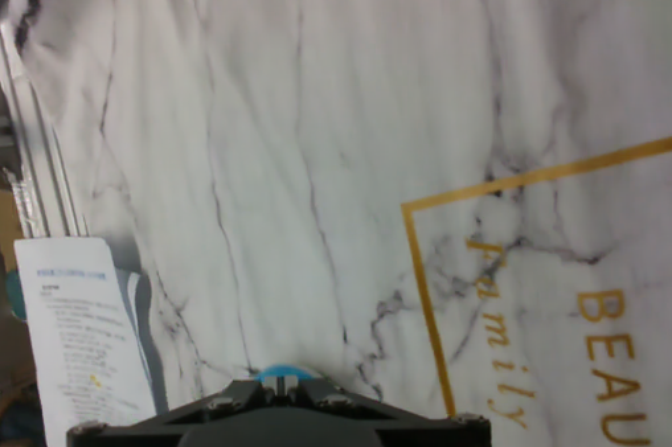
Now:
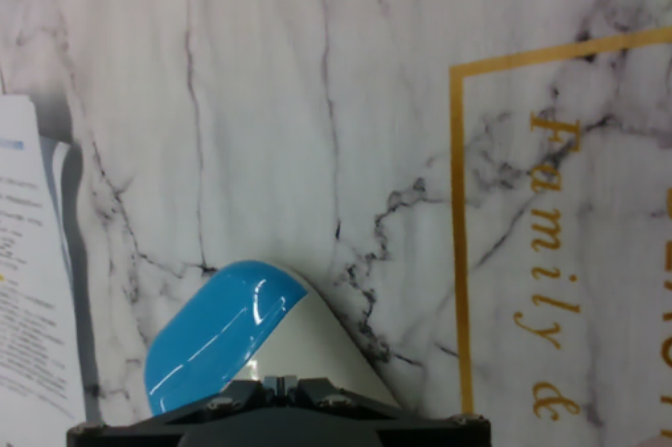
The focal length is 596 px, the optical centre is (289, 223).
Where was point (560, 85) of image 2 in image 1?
[481, 215]
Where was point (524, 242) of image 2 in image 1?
[482, 340]
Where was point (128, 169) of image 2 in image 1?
[184, 291]
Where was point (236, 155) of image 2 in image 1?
[260, 277]
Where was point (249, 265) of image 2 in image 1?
[282, 367]
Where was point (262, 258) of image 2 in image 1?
[291, 361]
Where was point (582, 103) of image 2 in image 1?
[500, 229]
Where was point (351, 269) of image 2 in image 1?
[360, 367]
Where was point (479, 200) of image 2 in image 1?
[442, 307]
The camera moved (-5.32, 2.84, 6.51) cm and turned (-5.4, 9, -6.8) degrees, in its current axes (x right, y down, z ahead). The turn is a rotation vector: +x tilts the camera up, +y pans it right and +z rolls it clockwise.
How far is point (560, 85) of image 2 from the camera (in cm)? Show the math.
Same point in image 1: (481, 215)
Lens distortion: small
Corrected for the turn = (481, 215) rotated by (5.4, -9, 6.8) degrees = (385, 177)
Disparity in x = 385 - 560 = -175 px
Pixels from centre = 385 - 289 = 96 px
Depth = (focal length × move right - pixels from centre × move ahead) / disparity = (596 × (-5.32) - 96 × 6.51) / (-175) = (-3170.72 - 624.96) / (-175) = -3795.68 / (-175) = 21.7 cm
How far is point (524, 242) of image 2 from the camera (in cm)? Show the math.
Same point in image 1: (482, 340)
Lens distortion: small
Corrected for the turn = (482, 340) rotated by (5.4, -9, 6.8) degrees = (370, 295)
Disparity in x = 370 - 524 = -154 px
Pixels from centre = 370 - 289 = 81 px
Depth = (focal length × move right - pixels from centre × move ahead) / disparity = (596 × (-5.32) - 81 × 6.51) / (-154) = (-3170.72 - 527.31) / (-154) = -3698.03 / (-154) = 24.0 cm
